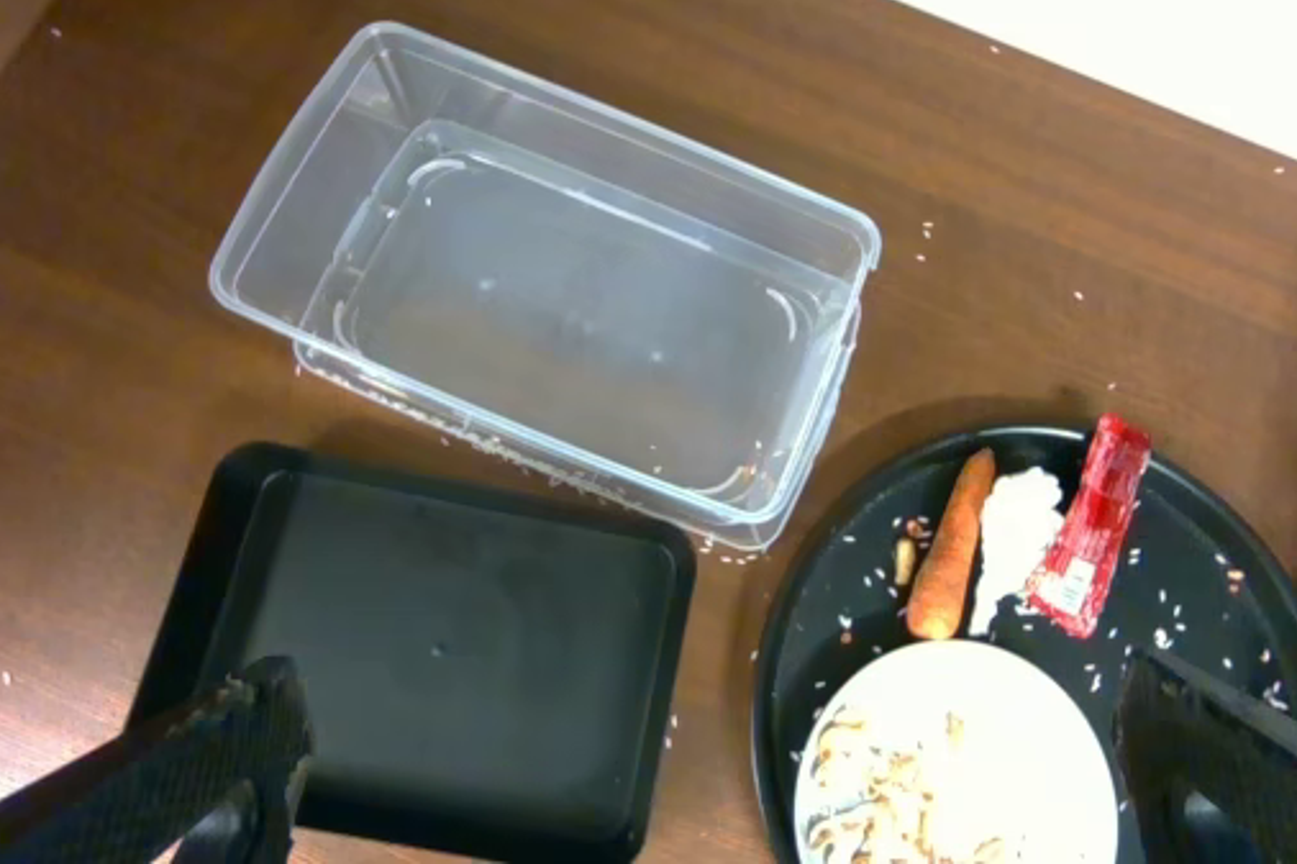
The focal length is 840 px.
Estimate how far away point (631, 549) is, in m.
0.499
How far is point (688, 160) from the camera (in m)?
0.464
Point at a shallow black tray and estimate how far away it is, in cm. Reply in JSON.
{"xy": [475, 608], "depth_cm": 48.0}
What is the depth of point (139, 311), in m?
0.506
